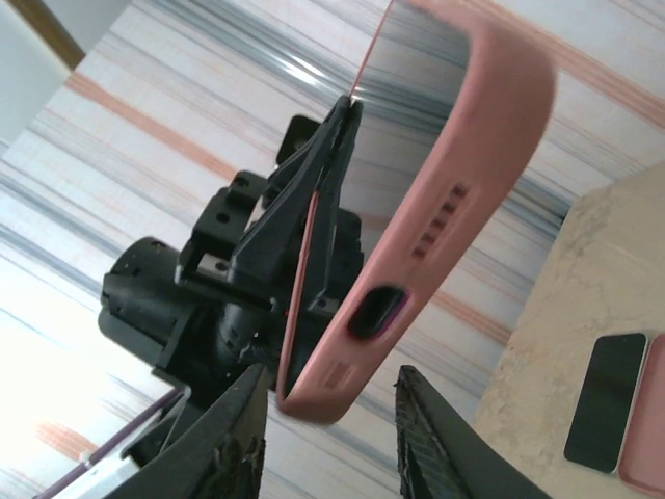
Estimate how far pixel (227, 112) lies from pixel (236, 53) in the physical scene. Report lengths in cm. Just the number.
12.8
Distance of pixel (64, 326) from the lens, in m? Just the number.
0.695
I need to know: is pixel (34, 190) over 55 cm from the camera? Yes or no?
Yes.
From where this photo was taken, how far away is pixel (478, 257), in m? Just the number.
0.775
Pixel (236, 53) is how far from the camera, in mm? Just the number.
807
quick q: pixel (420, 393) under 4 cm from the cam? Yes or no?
No.
